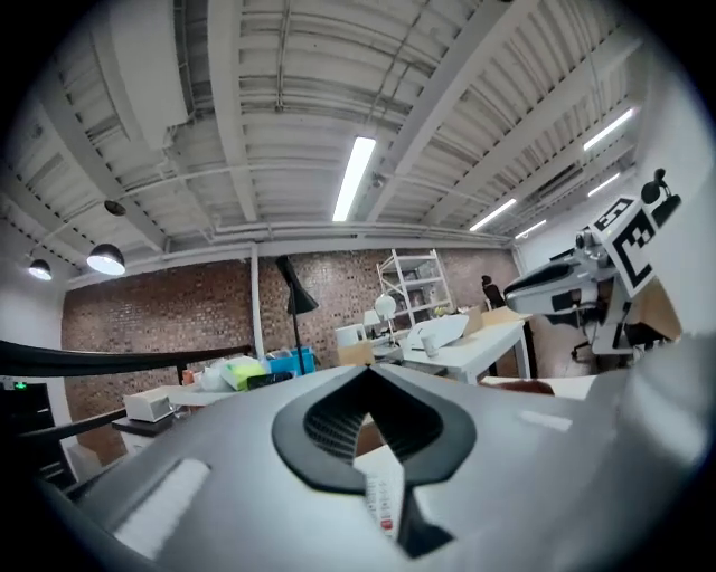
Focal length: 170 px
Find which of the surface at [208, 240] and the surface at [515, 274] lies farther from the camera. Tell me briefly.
The surface at [515, 274] is deeper.
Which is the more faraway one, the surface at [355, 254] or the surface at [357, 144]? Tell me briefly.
Farther: the surface at [355, 254]
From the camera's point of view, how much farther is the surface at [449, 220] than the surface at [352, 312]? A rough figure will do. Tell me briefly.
The gap is 1.1 metres.
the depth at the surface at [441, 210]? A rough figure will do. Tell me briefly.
That's 3.1 metres.
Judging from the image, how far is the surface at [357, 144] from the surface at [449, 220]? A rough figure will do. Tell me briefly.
Close to 3.5 metres.
